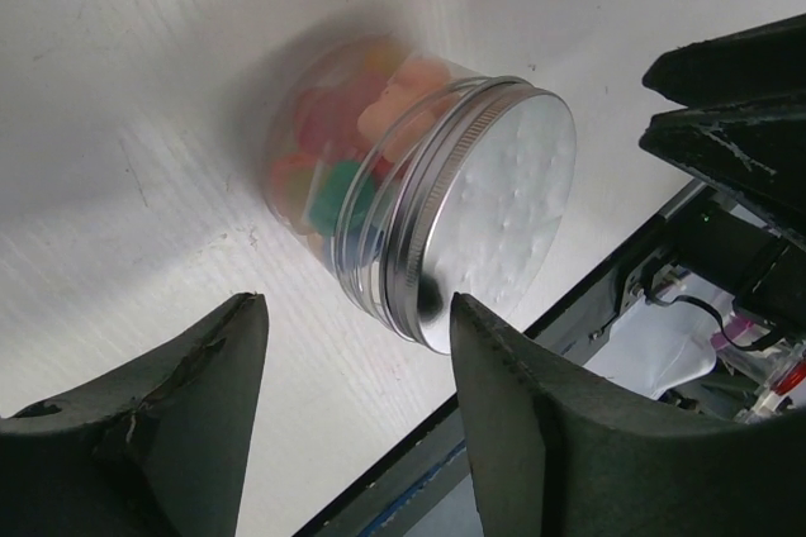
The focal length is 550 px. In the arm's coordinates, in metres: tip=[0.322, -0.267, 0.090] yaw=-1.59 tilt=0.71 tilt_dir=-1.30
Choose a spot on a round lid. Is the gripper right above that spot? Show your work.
Round lid: at (494, 166)
Where the gripper would land: (336, 287)
Error right in the image ≈ 0.037 m
Error up in the image ≈ 0.034 m
Image right, in the arm's axes = (cos(yaw), sin(yaw)) = (cos(-1.59), sin(-1.59)) = (-0.019, -1.000)
Image up, in the arm's axes = (-sin(yaw), cos(yaw)) = (1.000, -0.019)
Move = error right × image right + error up × image up = 0.037 × (-0.019, -1.000) + 0.034 × (1.000, -0.019) = (0.033, -0.038) m
Target = tip + move = (0.322, -0.267) + (0.033, -0.038) = (0.355, -0.305) m
Length of the move = √(0.033² + (-0.038)²) = 0.050 m
Lined up (within 0.02 m)? 0.050 ≥ 0.02, so no
